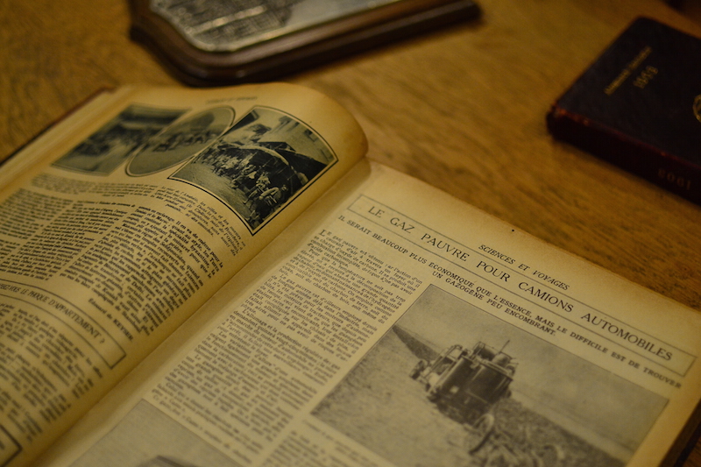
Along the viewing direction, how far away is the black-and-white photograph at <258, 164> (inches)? 15.7 inches
